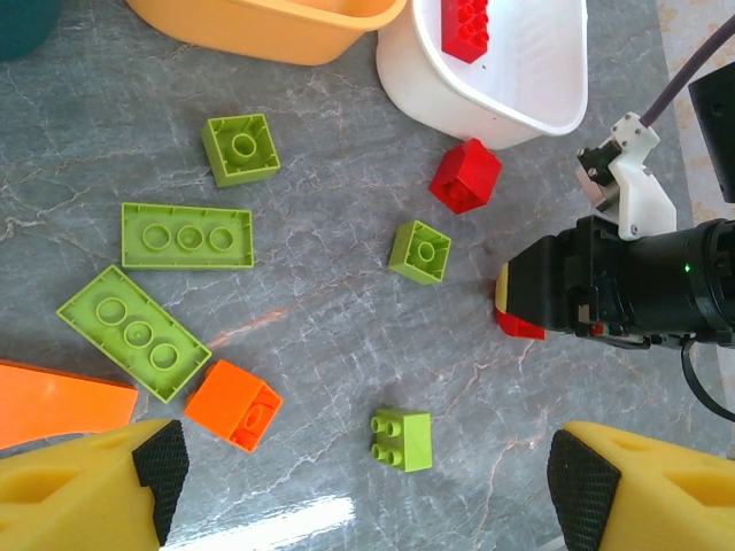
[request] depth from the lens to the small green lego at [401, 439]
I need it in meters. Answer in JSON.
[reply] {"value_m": 0.257}
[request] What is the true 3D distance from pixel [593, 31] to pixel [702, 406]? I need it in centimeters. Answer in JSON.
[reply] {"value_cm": 42.5}
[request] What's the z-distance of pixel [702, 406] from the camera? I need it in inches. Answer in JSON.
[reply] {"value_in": 19.2}
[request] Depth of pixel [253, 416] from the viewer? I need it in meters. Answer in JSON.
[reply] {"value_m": 0.228}
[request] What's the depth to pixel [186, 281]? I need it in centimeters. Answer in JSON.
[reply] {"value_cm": 23.8}
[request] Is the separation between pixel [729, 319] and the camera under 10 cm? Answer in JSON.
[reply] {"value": false}
